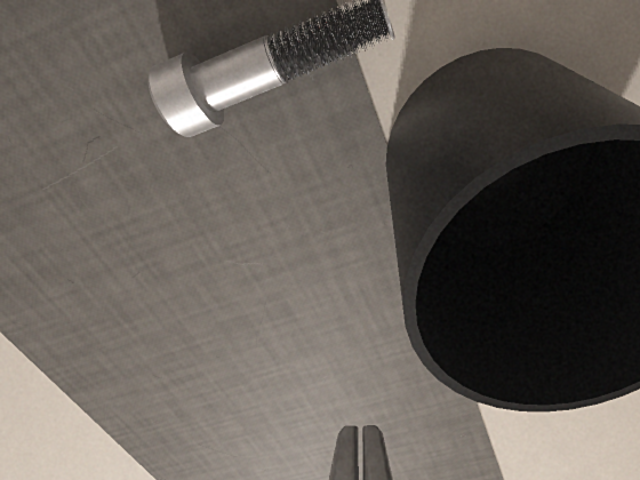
Measured sideways from the fingers, the position of the mug at x=557, y=232 is 3 inches to the right.
The side offset from the fingertips to the spot at x=28, y=263 works out to 6 inches to the left.
For the fingertips to be even with the mug at x=557, y=232, the arm must advance 4 inches.
Measured along the approach axis, the fingertips are short of the bolt at x=260, y=65 by 4 inches.
